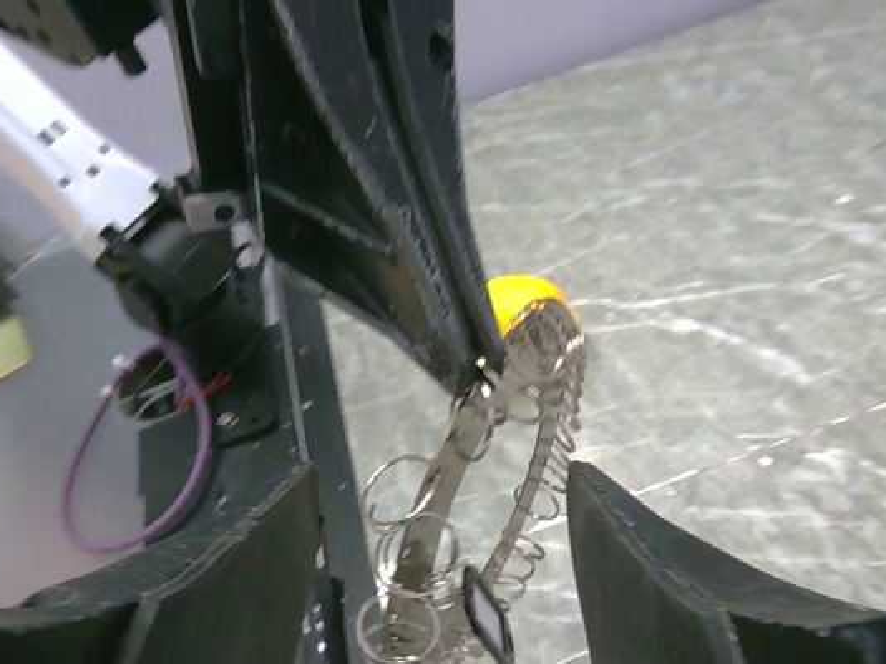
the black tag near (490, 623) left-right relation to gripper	right
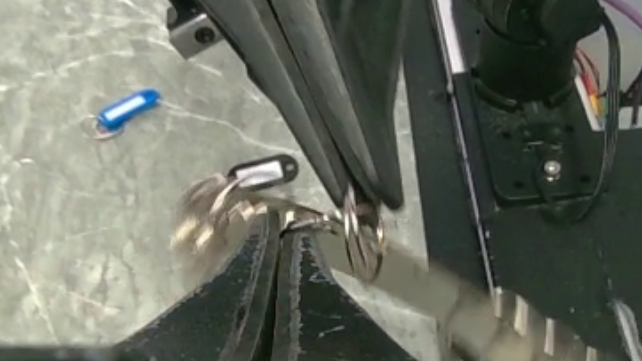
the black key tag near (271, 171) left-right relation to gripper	left
